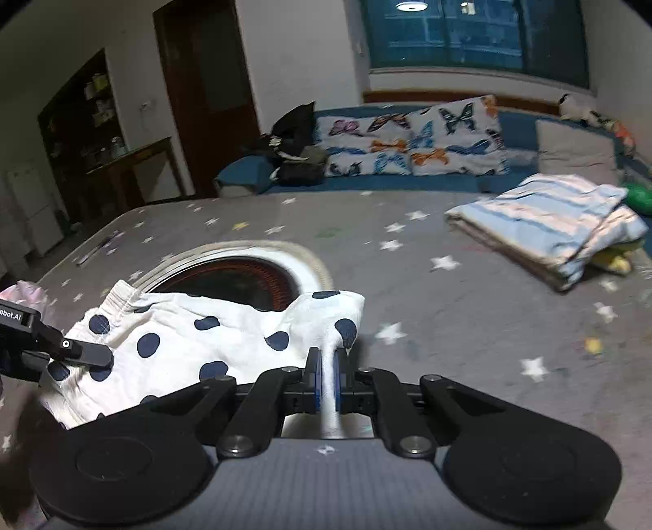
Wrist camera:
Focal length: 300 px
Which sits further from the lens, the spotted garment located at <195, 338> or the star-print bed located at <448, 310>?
Of the two, the star-print bed located at <448, 310> and the spotted garment located at <195, 338>, the farther is the star-print bed.
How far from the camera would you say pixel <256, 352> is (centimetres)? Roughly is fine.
Seen from the camera, pixel <256, 352> lies at a depth of 17 centimetres.
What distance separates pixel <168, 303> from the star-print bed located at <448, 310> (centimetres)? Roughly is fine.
distance from pixel <168, 303> to the star-print bed located at <448, 310> is roughly 24 centimetres
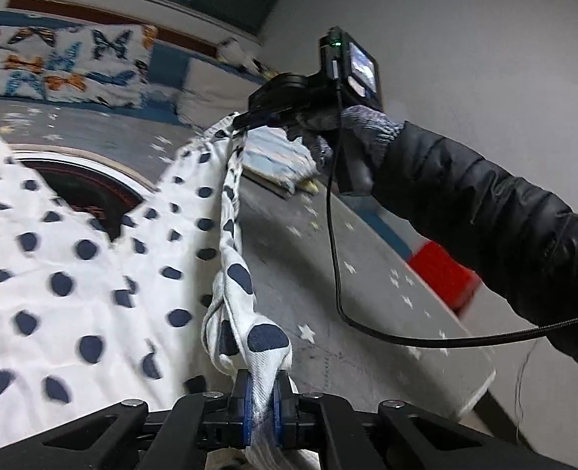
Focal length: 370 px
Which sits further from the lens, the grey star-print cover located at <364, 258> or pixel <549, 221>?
Of the two, pixel <549, 221> and the grey star-print cover located at <364, 258>, the farther is the grey star-print cover located at <364, 258>.
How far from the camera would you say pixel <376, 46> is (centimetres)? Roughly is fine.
Seen from the camera, pixel <376, 46> lies at a depth of 225 centimetres.
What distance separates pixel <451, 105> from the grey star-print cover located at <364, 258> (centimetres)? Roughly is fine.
distance from pixel <451, 105> to the grey star-print cover located at <364, 258> is roughly 172 centimetres
